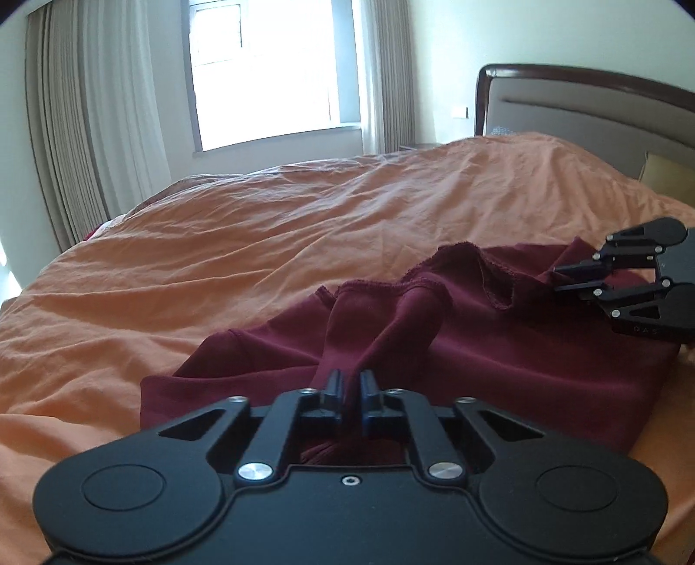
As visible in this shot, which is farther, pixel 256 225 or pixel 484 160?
pixel 484 160

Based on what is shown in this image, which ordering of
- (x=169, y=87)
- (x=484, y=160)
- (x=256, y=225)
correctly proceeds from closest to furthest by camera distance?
(x=256, y=225) → (x=484, y=160) → (x=169, y=87)

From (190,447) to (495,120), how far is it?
2060mm

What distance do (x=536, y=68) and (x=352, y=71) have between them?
2.048 metres

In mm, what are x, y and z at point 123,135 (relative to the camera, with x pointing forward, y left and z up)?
(1732, 1709, 1218)

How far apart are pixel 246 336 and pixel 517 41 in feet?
7.053

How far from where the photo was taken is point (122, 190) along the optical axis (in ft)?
6.354

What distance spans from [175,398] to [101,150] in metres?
2.627

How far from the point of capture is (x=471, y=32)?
61.33 inches

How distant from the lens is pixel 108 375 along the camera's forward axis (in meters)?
0.219

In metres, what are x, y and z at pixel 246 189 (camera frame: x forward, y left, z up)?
(0.546, 0.196, 0.201)

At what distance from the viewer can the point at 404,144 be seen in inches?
104.00

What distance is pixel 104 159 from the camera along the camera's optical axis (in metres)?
1.746

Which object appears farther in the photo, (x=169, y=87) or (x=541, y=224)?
(x=169, y=87)

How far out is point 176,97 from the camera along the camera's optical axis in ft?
6.101

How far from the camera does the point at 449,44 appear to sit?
179.8cm

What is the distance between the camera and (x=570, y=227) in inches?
17.83

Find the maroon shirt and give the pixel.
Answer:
[500, 348]
